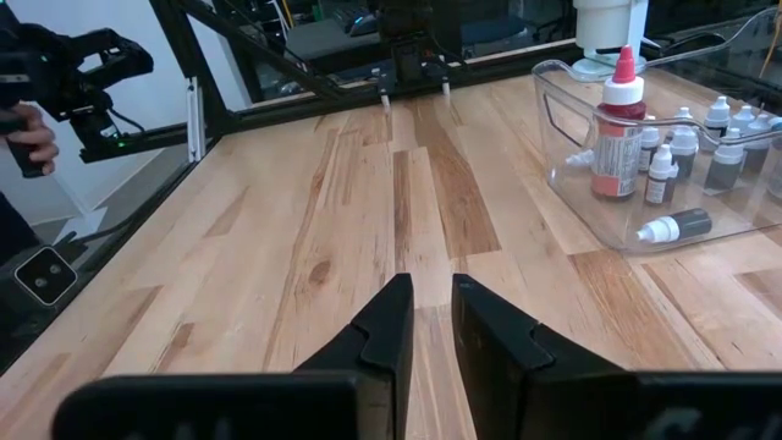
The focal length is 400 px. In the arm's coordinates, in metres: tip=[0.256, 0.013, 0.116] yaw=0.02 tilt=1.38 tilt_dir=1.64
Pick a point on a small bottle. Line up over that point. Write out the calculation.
Small bottle: pixel (661, 166)
Where the gripper would land: below the picture
Offset right in the picture ≈ 0.182 m
Offset up in the picture ≈ 0.200 m
Picture right, in the arm's axes = (cos(yaw), sin(yaw)) = (cos(0.02), sin(0.02)) = (1.000, 0.020)
Picture up, in the arm's axes = (-sin(yaw), cos(yaw)) = (-0.020, 1.000)
Move = offset right × picture right + offset up × picture up = 0.182 × (1.000, 0.020) + 0.200 × (-0.020, 1.000) = (0.178, 0.204) m
Target = tip + move = (0.256, 0.013) + (0.178, 0.204) = (0.434, 0.217) m
Length of the move = √(0.178² + 0.204²) = 0.271 m
Lined up already (within 0.02 m)? 0.271 ≥ 0.02, so no
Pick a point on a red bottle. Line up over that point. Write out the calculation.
Red bottle: pixel (617, 148)
Where the gripper would land: below the picture
Offset right in the picture ≈ 0.140 m
Offset up in the picture ≈ 0.186 m
Picture right, in the arm's axes = (cos(yaw), sin(yaw)) = (cos(0.02), sin(0.02)) = (1.000, 0.020)
Picture up, in the arm's axes = (-sin(yaw), cos(yaw)) = (-0.020, 1.000)
Move = offset right × picture right + offset up × picture up = 0.140 × (1.000, 0.020) + 0.186 × (-0.020, 1.000) = (0.136, 0.189) m
Target = tip + move = (0.256, 0.013) + (0.136, 0.189) = (0.392, 0.202) m
Length of the move = √(0.136² + 0.189²) = 0.233 m
Lined up already (within 0.02 m)? 0.233 ≥ 0.02, so no
